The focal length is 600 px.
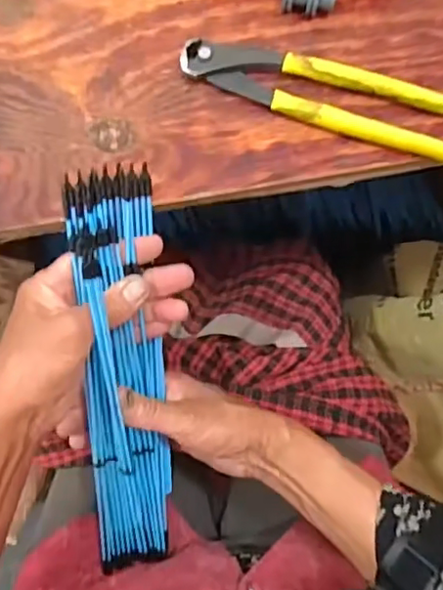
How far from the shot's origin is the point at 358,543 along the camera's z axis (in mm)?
405

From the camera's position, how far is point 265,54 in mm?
426

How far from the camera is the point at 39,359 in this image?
1.149 ft

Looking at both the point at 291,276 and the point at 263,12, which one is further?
the point at 291,276

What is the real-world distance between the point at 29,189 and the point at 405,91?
270 mm

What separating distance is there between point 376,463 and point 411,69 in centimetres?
34.0

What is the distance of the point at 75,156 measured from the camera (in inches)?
16.50

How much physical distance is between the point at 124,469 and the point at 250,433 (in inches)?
4.18

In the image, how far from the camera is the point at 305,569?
0.462 meters

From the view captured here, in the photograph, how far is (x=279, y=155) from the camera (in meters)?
0.416

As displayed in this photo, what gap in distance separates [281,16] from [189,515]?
1.507ft

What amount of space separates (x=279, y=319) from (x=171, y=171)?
9.54 inches

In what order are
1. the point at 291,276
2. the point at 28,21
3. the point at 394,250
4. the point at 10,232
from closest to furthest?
the point at 10,232 < the point at 28,21 < the point at 291,276 < the point at 394,250

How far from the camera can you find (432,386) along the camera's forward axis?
2.867ft

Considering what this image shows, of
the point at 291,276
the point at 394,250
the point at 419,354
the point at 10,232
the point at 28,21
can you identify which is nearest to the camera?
the point at 10,232

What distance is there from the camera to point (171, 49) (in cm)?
44.0

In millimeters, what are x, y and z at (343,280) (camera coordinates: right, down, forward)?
(207, -25, 1028)

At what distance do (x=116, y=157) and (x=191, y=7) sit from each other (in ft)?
0.452

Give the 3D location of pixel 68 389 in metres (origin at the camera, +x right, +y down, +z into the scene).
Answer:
(-0.096, 0.059, 0.373)

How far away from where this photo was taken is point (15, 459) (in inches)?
14.35

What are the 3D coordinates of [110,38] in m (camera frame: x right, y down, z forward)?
(-0.084, -0.195, 0.443)

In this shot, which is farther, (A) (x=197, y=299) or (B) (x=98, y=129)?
(A) (x=197, y=299)
